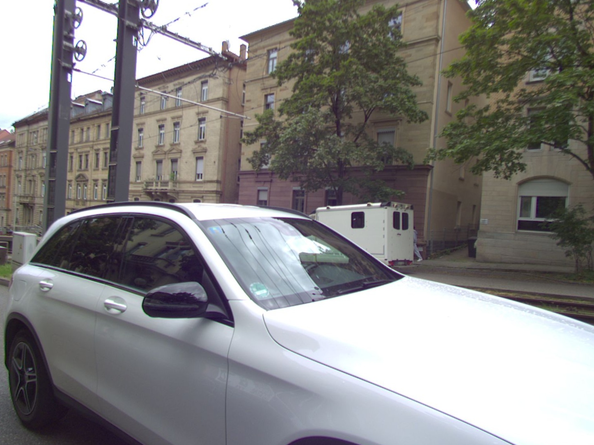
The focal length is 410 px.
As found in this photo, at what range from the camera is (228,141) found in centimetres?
3437

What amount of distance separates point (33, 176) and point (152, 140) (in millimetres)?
31396

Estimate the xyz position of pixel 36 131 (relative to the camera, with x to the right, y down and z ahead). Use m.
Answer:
(-38.83, -13.23, 58.17)

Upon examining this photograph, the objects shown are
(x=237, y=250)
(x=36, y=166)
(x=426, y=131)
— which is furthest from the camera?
(x=36, y=166)

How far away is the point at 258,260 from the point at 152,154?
38.8 meters

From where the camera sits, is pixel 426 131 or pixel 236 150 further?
pixel 236 150

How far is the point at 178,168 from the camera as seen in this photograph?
36578mm

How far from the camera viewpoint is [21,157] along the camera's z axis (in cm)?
6082

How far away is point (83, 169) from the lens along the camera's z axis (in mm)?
47993

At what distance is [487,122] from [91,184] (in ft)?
145

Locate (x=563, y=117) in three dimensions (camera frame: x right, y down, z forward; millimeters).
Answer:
(7173, -2764, 11678)

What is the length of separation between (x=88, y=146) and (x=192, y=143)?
19714 mm

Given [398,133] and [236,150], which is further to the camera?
[236,150]

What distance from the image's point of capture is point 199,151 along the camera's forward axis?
34671 millimetres

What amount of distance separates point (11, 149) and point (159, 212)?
253 ft

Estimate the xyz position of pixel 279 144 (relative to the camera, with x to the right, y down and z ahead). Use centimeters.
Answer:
(-104, -434, 2337)

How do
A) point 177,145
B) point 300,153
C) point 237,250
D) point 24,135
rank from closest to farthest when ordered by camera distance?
point 237,250 → point 300,153 → point 177,145 → point 24,135

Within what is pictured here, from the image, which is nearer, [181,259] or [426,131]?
[181,259]

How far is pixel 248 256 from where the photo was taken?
3567 mm

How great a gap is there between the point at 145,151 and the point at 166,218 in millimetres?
39795

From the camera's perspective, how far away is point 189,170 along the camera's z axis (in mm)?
35592

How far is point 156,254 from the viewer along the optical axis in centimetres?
376

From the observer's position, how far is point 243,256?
3558 mm
